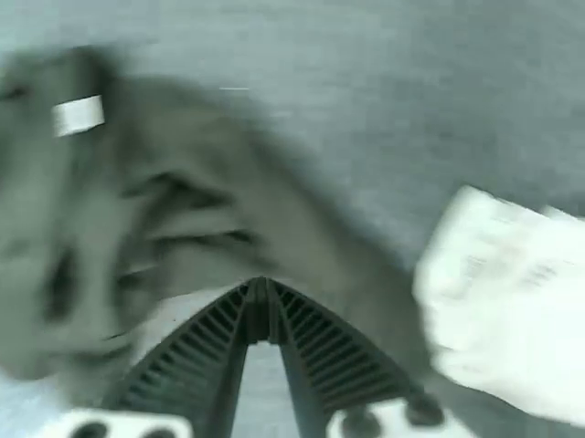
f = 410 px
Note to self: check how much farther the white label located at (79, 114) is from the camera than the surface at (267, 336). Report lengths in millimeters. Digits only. 74
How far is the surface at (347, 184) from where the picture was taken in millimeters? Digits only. 234
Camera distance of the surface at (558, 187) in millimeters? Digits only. 227
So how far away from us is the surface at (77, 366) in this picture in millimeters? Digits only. 227
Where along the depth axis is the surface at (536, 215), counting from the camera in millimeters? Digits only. 208
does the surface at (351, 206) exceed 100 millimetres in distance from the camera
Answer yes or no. yes
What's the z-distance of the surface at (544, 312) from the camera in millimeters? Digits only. 208
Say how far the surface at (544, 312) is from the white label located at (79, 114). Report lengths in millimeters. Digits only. 249
